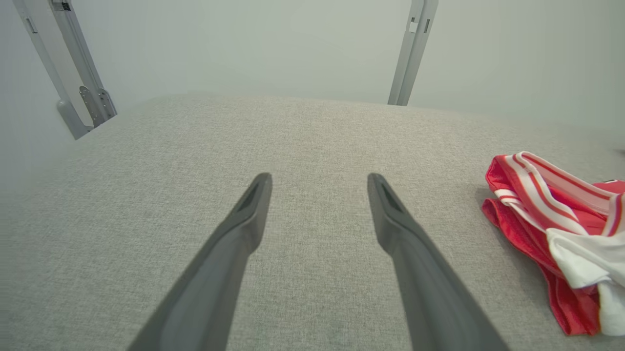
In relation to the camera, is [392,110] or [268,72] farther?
[268,72]

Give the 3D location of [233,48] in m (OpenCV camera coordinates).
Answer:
(-0.218, -0.340, 0.661)

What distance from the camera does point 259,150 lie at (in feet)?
0.950

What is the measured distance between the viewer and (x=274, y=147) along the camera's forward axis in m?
0.296

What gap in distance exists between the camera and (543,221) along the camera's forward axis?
6.80 inches

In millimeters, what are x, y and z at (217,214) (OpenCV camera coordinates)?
(-84, 40, 214)

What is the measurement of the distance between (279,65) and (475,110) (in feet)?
2.226

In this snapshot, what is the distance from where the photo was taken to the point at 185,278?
63mm

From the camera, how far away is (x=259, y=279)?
6.92 inches

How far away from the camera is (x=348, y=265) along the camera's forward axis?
186 mm

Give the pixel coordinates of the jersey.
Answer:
(551, 228)

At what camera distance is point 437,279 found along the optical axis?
6.4 cm

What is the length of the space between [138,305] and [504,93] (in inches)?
40.69

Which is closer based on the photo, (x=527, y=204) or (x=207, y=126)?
(x=527, y=204)

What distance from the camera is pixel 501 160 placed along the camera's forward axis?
0.218 m

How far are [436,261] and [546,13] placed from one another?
3.065 ft

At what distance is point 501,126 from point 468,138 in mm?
103

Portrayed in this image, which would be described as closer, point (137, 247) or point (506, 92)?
point (137, 247)
